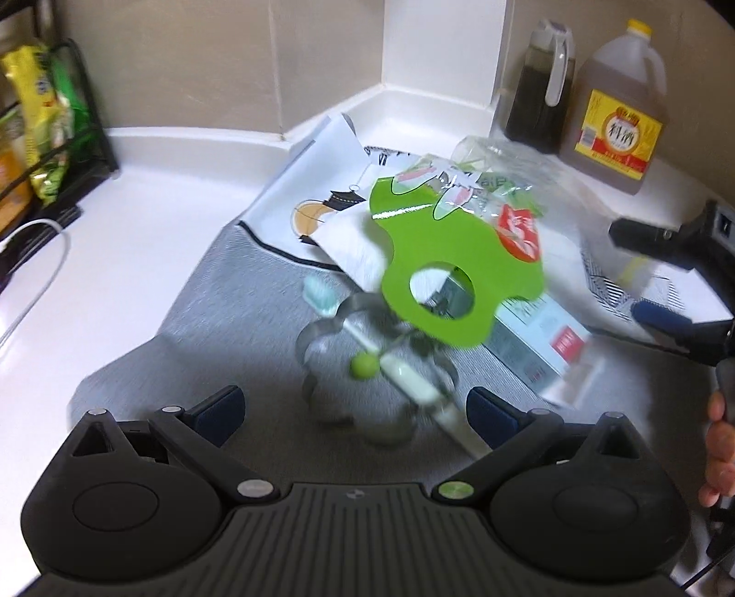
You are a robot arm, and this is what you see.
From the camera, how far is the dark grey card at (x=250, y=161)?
I'd need a view that shows the dark grey card, and this one doesn't.

Can you tell how far the point at (x=418, y=114) is from the camera?
about 392 mm

mat visible?
yes

